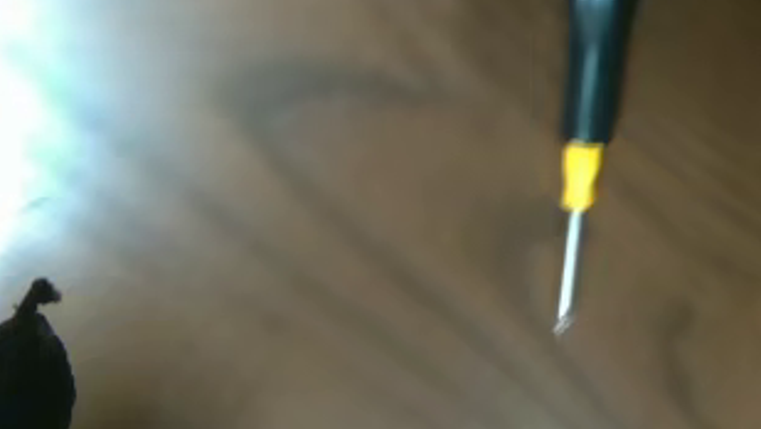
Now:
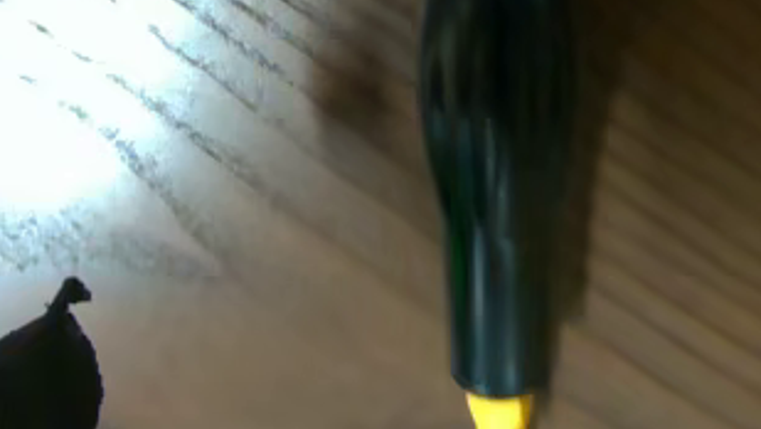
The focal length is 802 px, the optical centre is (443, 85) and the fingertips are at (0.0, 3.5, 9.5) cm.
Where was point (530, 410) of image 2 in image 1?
[600, 162]
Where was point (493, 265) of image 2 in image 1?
[599, 63]
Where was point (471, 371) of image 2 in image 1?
[576, 125]
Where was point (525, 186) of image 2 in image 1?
[616, 14]
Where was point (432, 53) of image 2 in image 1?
out of view
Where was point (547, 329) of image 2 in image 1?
[616, 105]
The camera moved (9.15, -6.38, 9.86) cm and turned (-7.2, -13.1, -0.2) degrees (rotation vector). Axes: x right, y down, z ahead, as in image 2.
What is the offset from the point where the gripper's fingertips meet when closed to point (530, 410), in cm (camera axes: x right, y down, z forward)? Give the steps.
Same point in image 1: (600, 162)
Lens distortion: small
Corrected for the turn = (600, 162) rotated by (7.2, 13.1, 0.2) degrees = (802, 63)
Shift in y = 63 - 410 = -347 px
Pixels from centre = 63 - 85 = -22 px
Depth = (focal length · move down - pixels from centre · move ahead) / shift = (802 · (-6.38) - (-22) · 9.86) / (-347) = (-5116.76 - (-216.92)) / (-347) = -4899.84 / (-347) = 14.1 cm
Right of the camera = (x - centre x) · depth / focal length = (530 - 443) · 14.1 / 802 = 1.5 cm
Down from the camera = (y - centre y) · depth / focal length = (410 - 85) · 14.1 / 802 = 5.7 cm
From the fingertips = (right, down, depth) - fingertips = (1.5, 5.7, 14.1) - (0.0, 3.5, 9.5) = (1.5, 2.2, 4.6) cm
Between the fingers? no
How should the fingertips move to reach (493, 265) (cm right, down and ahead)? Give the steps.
Same point in image 1: (599, 63)
Lens distortion: small
Corrected for the turn = (599, 63) rotated by (7.2, 13.1, 0.2) degrees = (806, -44)
Shift in x = 806 - 493 = 313 px
Pixels from centre = 806 - 443 = 363 px
Depth = (focal length · move right - pixels from centre · move ahead) / shift = (802 · 9.15 - 363 · 9.86) / 313 = (7338.3 - 3579.18) / 313 = 3759.12 / 313 = 12.0 cm
Right of the camera = (x - centre x) · depth / focal length = (493 - 443) · 12.0 / 802 = 0.7 cm
Down from the camera = (y - centre y) · depth / focal length = (265 - 85) · 12.0 / 802 = 2.7 cm
From the fingertips = (right, down, depth) - fingertips = (0.7, 2.7, 12.0) - (0.0, 3.5, 9.5) = (0.7, -0.8, 2.5) cm
Between the fingers? no
